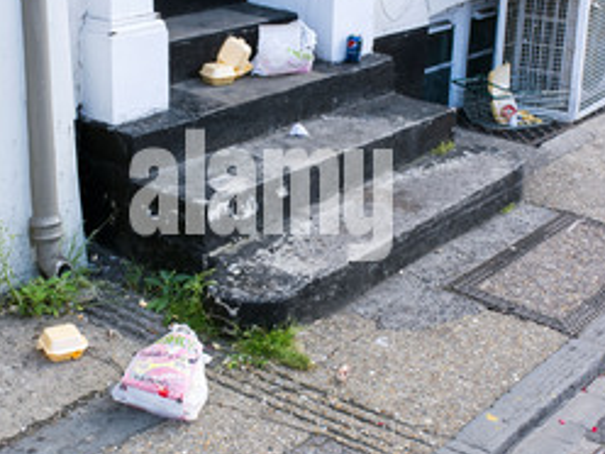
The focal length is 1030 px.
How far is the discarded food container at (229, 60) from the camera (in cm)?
577.0
